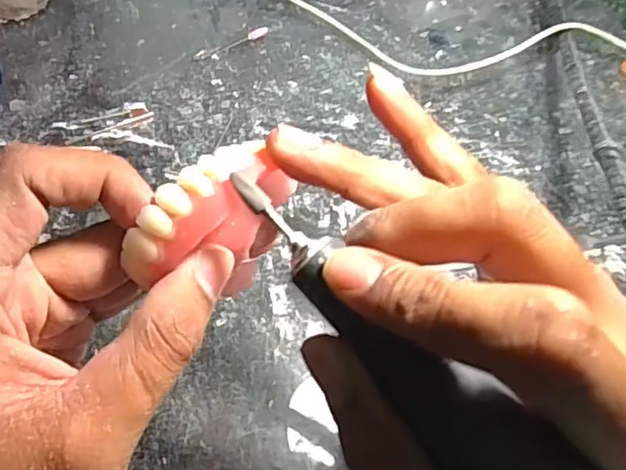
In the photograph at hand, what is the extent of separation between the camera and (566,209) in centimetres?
38.2

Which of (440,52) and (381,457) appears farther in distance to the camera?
(440,52)

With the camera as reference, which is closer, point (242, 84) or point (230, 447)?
point (230, 447)

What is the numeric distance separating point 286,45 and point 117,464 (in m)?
0.342

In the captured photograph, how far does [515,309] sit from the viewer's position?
5.08 inches

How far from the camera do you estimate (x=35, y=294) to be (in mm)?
162

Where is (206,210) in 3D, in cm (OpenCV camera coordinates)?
(-3.0, -0.7, 16.4)

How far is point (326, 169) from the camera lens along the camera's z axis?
174 mm

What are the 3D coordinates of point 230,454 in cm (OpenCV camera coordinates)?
(-3.7, 9.3, 26.9)

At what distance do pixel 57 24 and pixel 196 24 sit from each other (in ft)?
0.345

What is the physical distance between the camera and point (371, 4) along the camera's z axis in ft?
1.569

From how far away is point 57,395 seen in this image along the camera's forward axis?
0.498 feet

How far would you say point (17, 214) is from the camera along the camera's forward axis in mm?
147

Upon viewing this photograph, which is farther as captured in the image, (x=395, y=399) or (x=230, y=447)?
(x=230, y=447)

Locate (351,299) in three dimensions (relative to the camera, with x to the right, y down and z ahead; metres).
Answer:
(0.008, 0.014, 0.147)

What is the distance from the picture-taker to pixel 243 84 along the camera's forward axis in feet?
1.315

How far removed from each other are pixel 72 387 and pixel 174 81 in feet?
0.919

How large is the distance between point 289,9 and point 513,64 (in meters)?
0.169

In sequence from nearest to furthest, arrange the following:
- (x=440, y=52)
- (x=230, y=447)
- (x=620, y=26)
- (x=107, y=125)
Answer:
(x=230, y=447) → (x=107, y=125) → (x=440, y=52) → (x=620, y=26)

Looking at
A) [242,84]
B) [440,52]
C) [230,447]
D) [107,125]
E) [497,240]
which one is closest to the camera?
[497,240]

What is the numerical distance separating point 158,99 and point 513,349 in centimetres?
31.0

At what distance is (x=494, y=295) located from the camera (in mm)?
133

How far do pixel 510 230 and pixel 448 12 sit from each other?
388mm
